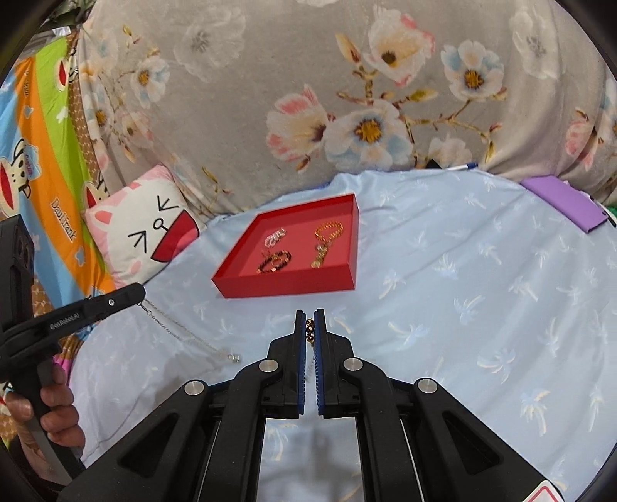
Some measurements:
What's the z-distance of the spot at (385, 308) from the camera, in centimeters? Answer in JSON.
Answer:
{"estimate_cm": 29.5}
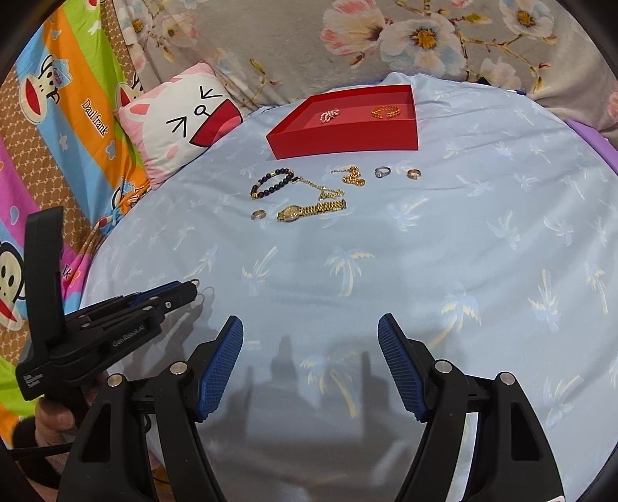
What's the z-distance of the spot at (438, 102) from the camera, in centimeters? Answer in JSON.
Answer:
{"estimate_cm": 37.4}
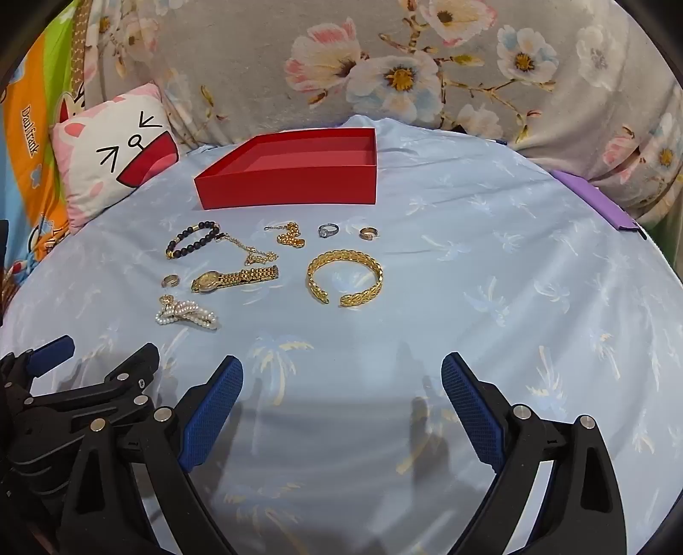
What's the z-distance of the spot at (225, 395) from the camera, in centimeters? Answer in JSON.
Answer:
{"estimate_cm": 9.2}
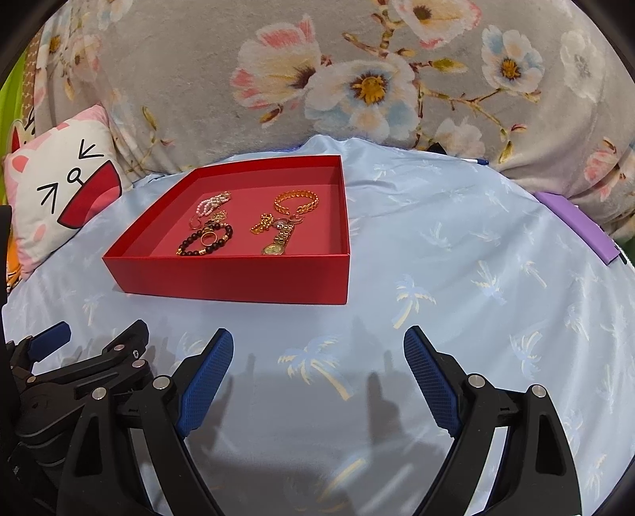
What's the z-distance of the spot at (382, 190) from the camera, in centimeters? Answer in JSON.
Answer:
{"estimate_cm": 33.9}
